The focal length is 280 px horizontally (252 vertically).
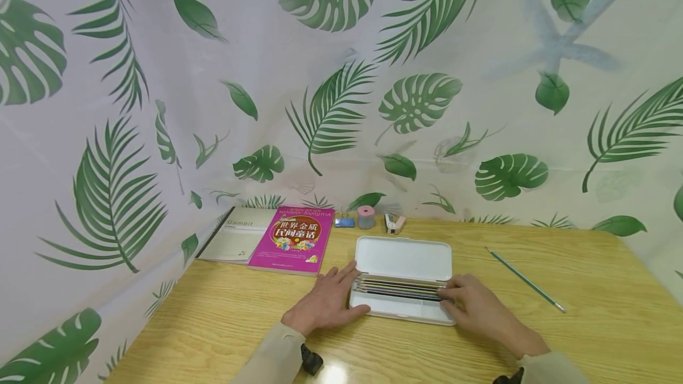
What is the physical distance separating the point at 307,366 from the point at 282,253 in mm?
273

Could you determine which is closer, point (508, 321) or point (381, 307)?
point (508, 321)

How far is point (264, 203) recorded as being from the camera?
0.80m

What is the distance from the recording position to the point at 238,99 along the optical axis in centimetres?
53.7

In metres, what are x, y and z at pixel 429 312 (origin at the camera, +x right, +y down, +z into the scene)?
(0.182, 0.252, 0.520)

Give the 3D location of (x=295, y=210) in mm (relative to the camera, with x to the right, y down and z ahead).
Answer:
(-104, 60, 784)

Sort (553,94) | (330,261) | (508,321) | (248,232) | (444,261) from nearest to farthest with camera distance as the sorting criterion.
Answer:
(508,321), (553,94), (444,261), (330,261), (248,232)

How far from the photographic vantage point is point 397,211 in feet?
2.42

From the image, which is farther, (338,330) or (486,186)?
(486,186)

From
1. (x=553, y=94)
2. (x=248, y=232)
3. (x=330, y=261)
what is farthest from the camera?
(x=248, y=232)

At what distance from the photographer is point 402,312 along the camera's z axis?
1.710ft

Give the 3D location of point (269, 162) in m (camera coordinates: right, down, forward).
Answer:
(-0.156, -0.079, 0.689)

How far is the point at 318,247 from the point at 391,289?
7.77 inches

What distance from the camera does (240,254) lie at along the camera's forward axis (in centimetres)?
66.7

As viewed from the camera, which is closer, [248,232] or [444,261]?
[444,261]

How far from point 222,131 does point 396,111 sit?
36.4 centimetres

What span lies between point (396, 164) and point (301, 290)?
371mm

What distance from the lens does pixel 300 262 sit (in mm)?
631

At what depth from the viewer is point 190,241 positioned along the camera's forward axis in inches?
25.36

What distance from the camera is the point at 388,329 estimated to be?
1.661 feet

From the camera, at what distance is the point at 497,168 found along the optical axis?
23.51 inches

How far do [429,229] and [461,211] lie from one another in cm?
9.4

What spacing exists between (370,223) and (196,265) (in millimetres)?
442
